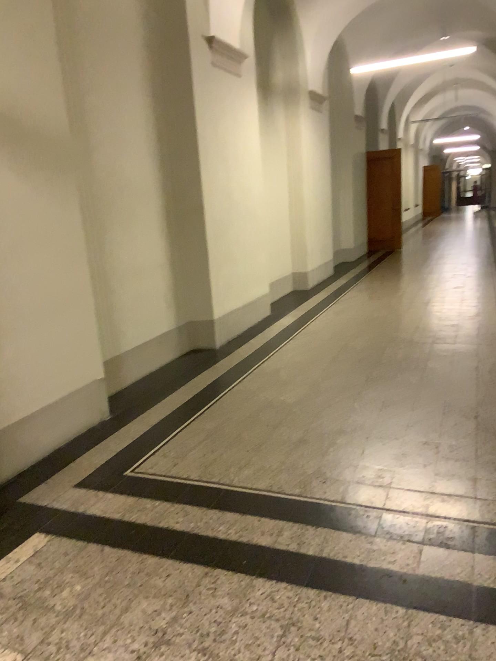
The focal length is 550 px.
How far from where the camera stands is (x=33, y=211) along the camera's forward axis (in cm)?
330

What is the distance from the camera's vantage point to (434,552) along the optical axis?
7.44 feet

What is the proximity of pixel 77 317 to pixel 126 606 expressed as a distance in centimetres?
211

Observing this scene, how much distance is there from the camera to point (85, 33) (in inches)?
162

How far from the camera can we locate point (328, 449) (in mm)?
3260

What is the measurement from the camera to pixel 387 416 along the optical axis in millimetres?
3693

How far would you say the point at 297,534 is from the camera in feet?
8.04

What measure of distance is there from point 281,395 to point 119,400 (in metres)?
1.28

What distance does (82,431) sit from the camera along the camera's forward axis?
3777mm

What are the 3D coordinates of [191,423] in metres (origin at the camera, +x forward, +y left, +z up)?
(3.78, 0.40, -0.65)

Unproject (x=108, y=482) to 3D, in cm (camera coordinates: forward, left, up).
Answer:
(303, 77, -85)

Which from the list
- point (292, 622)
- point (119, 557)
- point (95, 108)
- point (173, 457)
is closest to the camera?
point (292, 622)

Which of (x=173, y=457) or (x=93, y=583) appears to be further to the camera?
(x=173, y=457)

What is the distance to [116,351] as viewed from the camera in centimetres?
460

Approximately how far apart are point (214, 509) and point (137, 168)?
3.20 metres

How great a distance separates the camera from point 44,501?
289 cm

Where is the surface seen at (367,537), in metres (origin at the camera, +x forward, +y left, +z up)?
(2.40, -0.51, -0.91)

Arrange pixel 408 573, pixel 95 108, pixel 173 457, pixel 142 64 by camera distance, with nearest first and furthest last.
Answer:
pixel 408 573 < pixel 173 457 < pixel 95 108 < pixel 142 64

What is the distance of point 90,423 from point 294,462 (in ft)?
5.15

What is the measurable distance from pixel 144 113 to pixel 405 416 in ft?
11.1

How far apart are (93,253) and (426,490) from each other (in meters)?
2.95

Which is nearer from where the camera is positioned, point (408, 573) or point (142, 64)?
point (408, 573)

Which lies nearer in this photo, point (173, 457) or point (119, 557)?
point (119, 557)
